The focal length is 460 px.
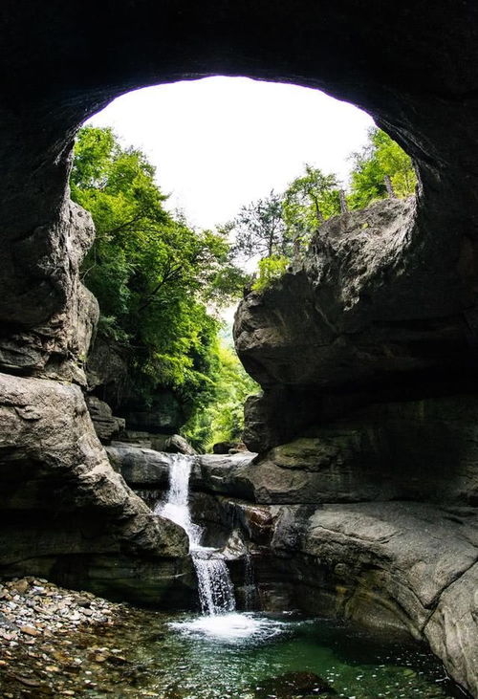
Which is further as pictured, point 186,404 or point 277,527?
point 186,404

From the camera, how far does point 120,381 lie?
2058 cm

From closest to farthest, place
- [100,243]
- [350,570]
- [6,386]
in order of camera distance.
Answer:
[6,386] < [350,570] < [100,243]

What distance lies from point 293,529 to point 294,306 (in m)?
6.16

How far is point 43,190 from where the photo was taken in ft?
20.0

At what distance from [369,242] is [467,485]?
6.44 meters

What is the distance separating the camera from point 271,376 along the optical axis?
15.4m

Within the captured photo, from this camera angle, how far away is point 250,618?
1056cm

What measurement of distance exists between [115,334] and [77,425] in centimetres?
986

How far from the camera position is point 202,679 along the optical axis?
21.3 feet

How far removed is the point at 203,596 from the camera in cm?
1088

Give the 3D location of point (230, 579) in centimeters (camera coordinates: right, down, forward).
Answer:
(-21, 592, 1177)

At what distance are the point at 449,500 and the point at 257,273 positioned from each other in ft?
30.1

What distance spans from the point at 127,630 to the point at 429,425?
8.93m

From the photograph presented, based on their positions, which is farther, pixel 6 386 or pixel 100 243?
pixel 100 243

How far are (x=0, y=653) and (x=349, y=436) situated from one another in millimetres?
10560

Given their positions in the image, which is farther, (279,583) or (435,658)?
(279,583)

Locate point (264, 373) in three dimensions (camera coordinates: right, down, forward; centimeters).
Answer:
(85, 80, 1542)

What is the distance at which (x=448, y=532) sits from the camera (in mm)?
10016

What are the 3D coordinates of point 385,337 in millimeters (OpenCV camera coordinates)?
(3653, -309, 11398)

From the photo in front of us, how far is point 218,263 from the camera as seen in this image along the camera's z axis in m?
22.7

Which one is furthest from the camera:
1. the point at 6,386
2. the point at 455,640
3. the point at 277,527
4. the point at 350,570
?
the point at 277,527

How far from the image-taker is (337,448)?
1431 cm
